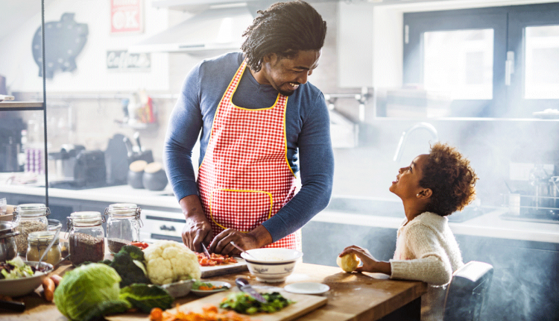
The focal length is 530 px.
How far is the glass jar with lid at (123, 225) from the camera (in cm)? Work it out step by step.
Edges: (116, 203), (116, 253)
Real size ~ 14.1 cm
Size in the image = 253 - 203 = 50 px
Distance = focal length * real size / size in the image = 530 * 14.1 / 50 = 149.5 cm
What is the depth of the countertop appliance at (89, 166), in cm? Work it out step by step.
Edges: (89, 150), (89, 187)
Real size ~ 26.6 cm
Size in the image = 187 - 150 = 37 px
Distance = focal length * real size / size in the image = 530 * 26.6 / 37 = 381.0 cm
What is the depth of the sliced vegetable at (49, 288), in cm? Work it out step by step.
Edges: (48, 277), (48, 301)
Real size ~ 5.1 cm
Size in the image = 301 - 277 = 24 px
Distance = focal length * real size / size in the image = 530 * 5.1 / 24 = 112.6 cm
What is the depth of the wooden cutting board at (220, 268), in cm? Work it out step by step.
Edges: (200, 272), (246, 263)
Real size ~ 11.4 cm
Size in the image = sqrt((246 - 200)**2 + (272 - 263)**2) = 47 px
Distance = focal length * real size / size in the image = 530 * 11.4 / 47 = 128.6 cm
